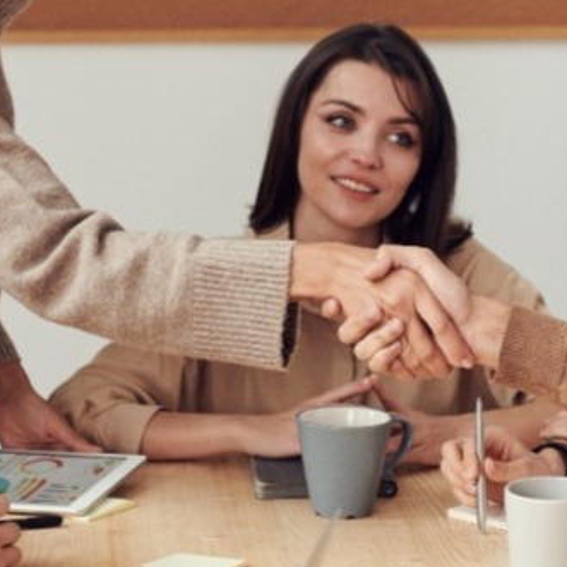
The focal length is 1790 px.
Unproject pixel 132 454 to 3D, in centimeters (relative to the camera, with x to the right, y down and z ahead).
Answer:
(-18, 20, 214)

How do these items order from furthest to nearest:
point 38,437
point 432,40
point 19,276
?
1. point 432,40
2. point 38,437
3. point 19,276

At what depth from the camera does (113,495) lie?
200 centimetres

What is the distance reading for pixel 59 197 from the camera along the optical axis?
193cm

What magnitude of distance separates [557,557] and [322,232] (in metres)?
1.10

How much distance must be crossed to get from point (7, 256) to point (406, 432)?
476mm

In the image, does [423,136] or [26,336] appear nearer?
[423,136]

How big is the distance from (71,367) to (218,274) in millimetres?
1669

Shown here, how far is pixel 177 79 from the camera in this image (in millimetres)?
3394

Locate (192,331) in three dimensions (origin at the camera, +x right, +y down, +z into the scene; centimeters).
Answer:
(-9, 5, 188)

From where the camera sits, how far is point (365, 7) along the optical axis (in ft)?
11.1

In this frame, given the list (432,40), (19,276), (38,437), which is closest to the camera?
(19,276)

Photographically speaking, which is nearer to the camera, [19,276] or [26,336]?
[19,276]

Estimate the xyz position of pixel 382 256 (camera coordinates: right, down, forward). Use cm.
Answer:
(11, -3, 202)

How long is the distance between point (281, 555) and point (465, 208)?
1.76m

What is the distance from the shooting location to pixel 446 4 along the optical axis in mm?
3358

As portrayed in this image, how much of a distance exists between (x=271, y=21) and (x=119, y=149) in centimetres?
38

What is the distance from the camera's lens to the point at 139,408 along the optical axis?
222cm

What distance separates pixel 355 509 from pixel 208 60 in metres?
1.63

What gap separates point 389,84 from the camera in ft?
8.60

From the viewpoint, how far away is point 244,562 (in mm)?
1729

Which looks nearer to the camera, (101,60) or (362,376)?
(362,376)

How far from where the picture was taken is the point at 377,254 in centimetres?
202
